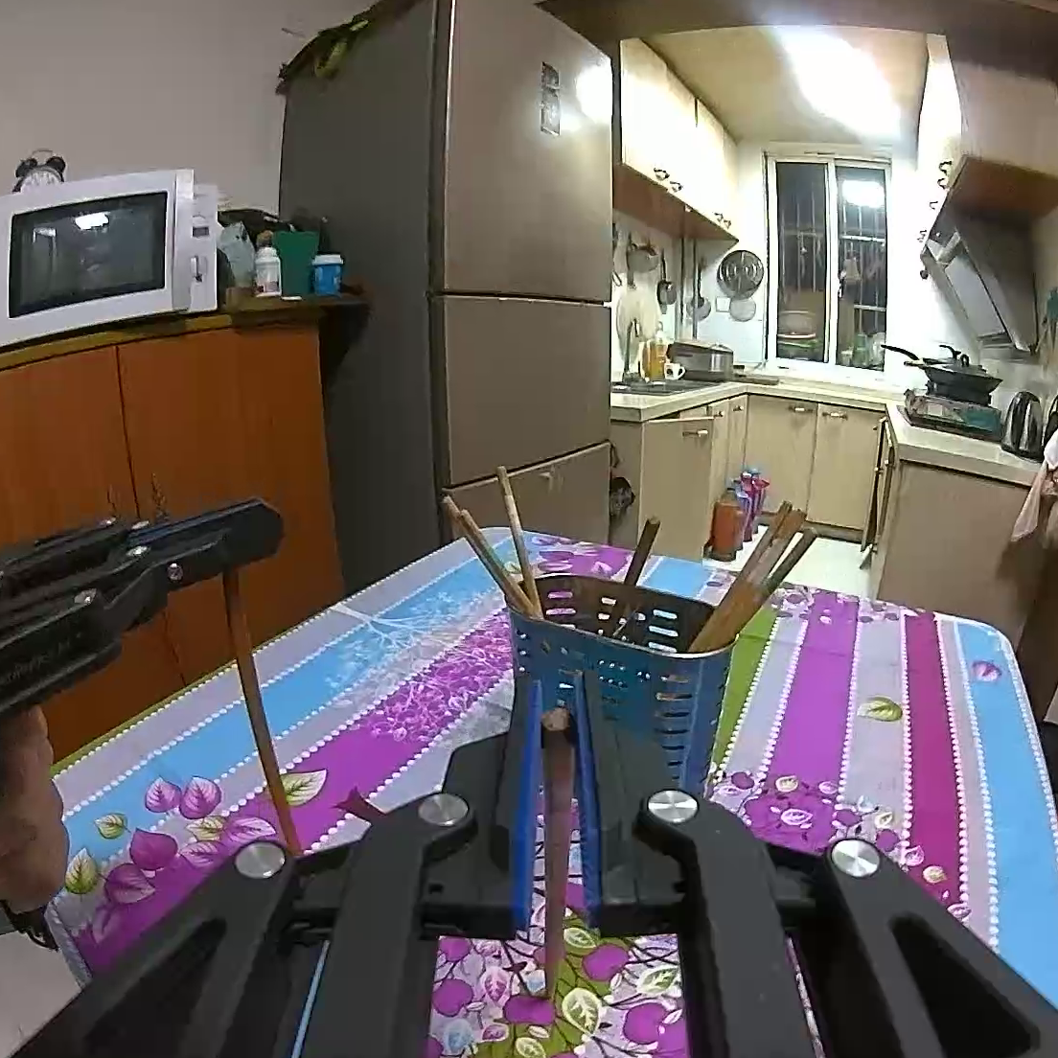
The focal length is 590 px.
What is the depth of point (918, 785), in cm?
37.8
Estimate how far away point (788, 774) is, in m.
0.409
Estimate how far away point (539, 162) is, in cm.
100.8
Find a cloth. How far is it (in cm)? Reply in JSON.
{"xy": [871, 718], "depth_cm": 46.4}
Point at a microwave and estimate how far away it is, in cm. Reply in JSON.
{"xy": [100, 251], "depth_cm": 58.5}
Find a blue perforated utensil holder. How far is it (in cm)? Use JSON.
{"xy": [663, 692], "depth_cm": 33.4}
